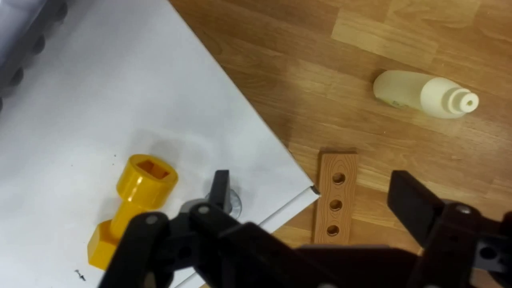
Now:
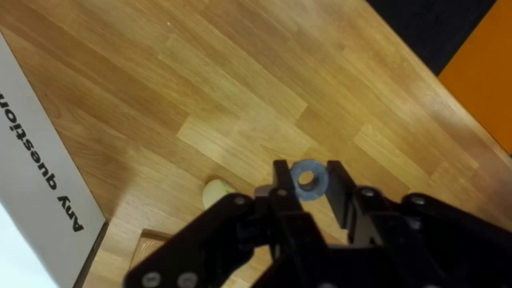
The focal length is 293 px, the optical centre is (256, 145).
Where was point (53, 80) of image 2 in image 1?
[207, 15]
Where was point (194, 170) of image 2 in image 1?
[356, 70]
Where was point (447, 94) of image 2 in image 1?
out of view
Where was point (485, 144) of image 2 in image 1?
out of view
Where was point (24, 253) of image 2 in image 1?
[268, 146]
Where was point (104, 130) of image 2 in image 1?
[262, 53]
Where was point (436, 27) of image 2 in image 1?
out of view
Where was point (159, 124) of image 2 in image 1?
[311, 30]
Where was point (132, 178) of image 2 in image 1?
[298, 96]
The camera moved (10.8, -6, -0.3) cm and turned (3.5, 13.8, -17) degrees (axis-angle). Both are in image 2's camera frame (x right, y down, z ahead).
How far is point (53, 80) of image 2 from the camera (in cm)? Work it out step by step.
In image 1: (207, 15)
Lens distortion: small
Without the rotation = (207, 15) rotated by (-3.5, -13.8, 17) degrees = (174, 10)
Parallax in x = 174 − 53 = 121 px
Pixels from centre = 174 − 256 = -82 px
Depth = (focal length × move right − pixels from centre × move ahead) / parallax = (293 × 10.8 − (-82) × (-0.3)) / 121 = (3164.4 − 24.6) / 121 = 3139.8 / 121 = 25.9 cm
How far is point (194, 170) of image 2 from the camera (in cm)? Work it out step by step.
In image 1: (356, 70)
Lens distortion: small
Without the rotation = (356, 70) rotated by (-3.5, -13.8, 17) degrees = (296, 112)
Parallax in x = 296 − 194 = 102 px
Pixels from centre = 296 − 256 = 40 px
Depth = (focal length × move right − pixels from centre × move ahead) / parallax = (293 × 10.8 − 40 × (-0.3)) / 102 = (3164.4 − (-12)) / 102 = 3176.4 / 102 = 31.1 cm
